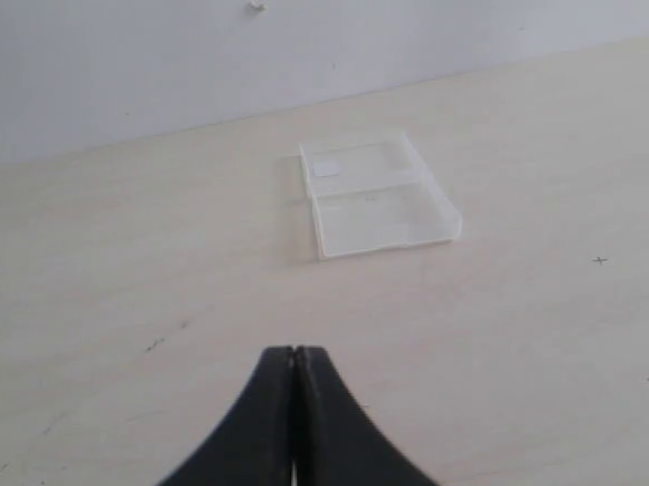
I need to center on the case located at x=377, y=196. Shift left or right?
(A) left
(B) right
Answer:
(B) right
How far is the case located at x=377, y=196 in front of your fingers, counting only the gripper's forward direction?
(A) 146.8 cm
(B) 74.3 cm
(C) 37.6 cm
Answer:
(C) 37.6 cm
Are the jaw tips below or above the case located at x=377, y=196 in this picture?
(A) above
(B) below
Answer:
(B) below
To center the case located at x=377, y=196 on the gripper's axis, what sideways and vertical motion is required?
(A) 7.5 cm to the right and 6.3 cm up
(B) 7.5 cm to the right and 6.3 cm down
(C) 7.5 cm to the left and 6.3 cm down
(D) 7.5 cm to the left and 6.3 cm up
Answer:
(B) 7.5 cm to the right and 6.3 cm down
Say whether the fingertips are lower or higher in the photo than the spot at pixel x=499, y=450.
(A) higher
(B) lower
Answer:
(A) higher
